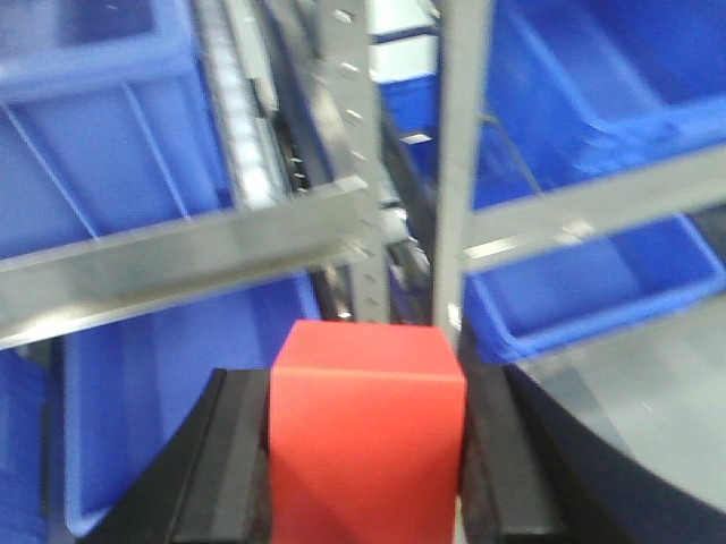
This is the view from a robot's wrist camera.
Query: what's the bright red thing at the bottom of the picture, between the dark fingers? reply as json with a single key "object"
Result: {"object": "block"}
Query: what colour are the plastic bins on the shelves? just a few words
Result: bright blue
Query: Work out whether pixel (170,43) or pixel (530,435) is the more distant one.
Result: Pixel (170,43)
Query: Please compare the red block at (366,436) and the spot at (231,102) and say which is nearer to the camera.
Result: The red block
Query: Give me the depth of pixel (320,235). I need it in millimeters. Roughly is fine.
Result: 513 mm
Query: How far back from the lens is pixel (237,466) (millimeters)? Roughly is fine.
Result: 81 mm
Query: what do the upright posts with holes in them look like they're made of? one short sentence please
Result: they look like they're made of grey metal.
